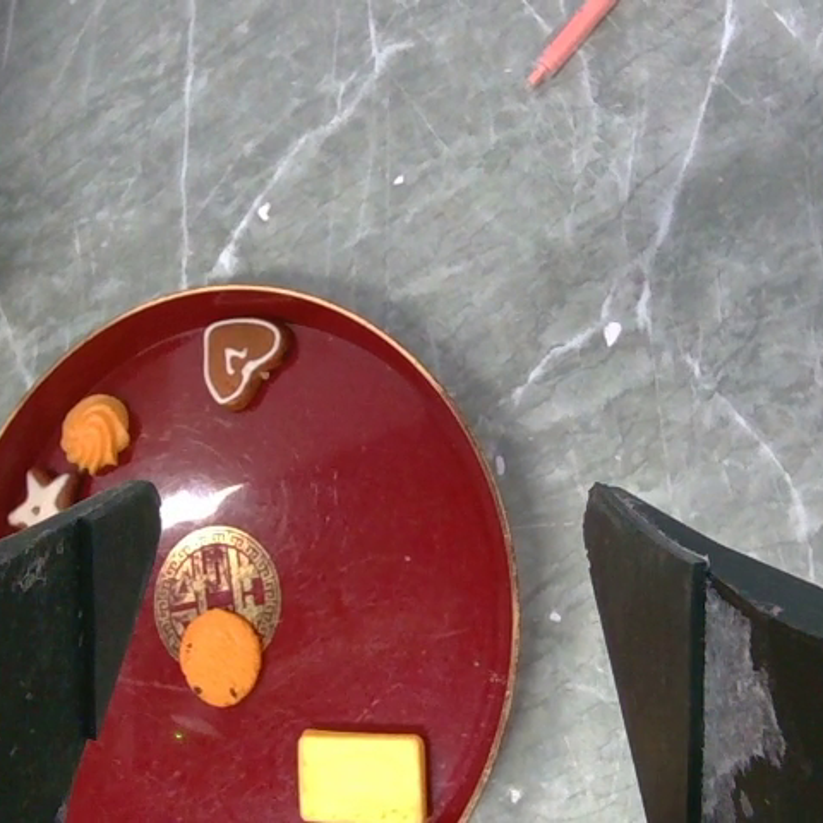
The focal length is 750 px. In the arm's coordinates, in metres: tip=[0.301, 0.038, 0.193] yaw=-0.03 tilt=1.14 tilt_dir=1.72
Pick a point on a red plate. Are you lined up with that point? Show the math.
Red plate: at (333, 480)
Spot straight below the gripper: (541, 547)
Gap right in the picture ~ -0.095 m
Gap up in the picture ~ 0.032 m
Picture right, in the arm's axes = (cos(yaw), sin(yaw)) = (cos(-0.03), sin(-0.03)) = (1.000, -0.030)
Picture up, in the arm's axes = (-sin(yaw), cos(yaw)) = (0.030, 1.000)
Move = gap right * picture right + gap up * picture up = -0.095 * (1.000, -0.030) + 0.032 * (0.030, 1.000) = (-0.094, 0.035) m
New position = tip + move = (0.301, 0.038) + (-0.094, 0.035) = (0.207, 0.073) m
Length of the move = sqrt((-0.094)**2 + 0.035**2) = 0.100 m
Lined up (within 0.02 m)? 0.100 >= 0.02, so no
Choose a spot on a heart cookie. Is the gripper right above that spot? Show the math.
Heart cookie: at (247, 343)
Spot straight below the gripper: (541, 547)
Gap right in the picture ~ -0.137 m
Gap up in the picture ~ 0.100 m
Picture right, in the arm's axes = (cos(yaw), sin(yaw)) = (cos(-0.03), sin(-0.03)) = (1.000, -0.030)
Picture up, in the arm's axes = (-sin(yaw), cos(yaw)) = (0.030, 1.000)
Move = gap right * picture right + gap up * picture up = -0.137 * (1.000, -0.030) + 0.100 * (0.030, 1.000) = (-0.134, 0.104) m
New position = tip + move = (0.301, 0.038) + (-0.134, 0.104) = (0.167, 0.142) m
Length of the move = sqrt((-0.134)**2 + 0.104**2) = 0.170 m
Lined up (within 0.02 m)? 0.170 >= 0.02, so no
